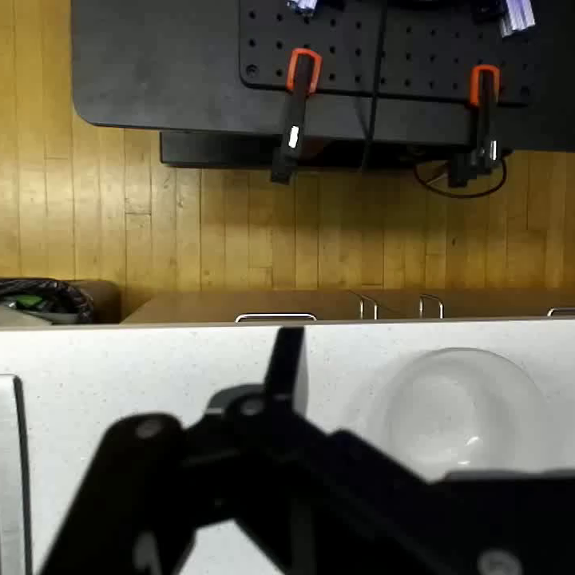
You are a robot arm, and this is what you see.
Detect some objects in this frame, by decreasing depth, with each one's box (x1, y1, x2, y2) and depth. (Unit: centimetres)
- orange black clamp: [448, 65, 502, 188]; 57.5 cm
- orange black clamp: [271, 48, 323, 184]; 54.2 cm

